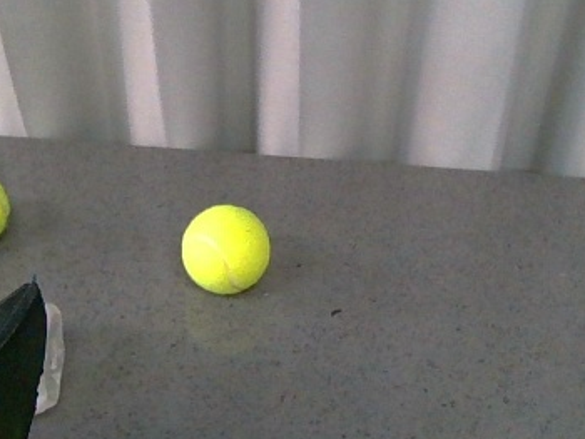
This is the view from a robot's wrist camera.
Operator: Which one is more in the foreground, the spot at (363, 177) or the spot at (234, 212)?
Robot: The spot at (234, 212)
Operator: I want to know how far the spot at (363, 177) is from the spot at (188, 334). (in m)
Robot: 0.271 meters
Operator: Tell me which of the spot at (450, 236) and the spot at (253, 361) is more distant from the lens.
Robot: The spot at (450, 236)
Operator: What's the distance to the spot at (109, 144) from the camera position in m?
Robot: 0.715 meters
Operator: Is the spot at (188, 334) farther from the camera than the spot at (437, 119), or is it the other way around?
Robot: The spot at (437, 119)
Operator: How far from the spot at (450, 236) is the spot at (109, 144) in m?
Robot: 0.371 meters
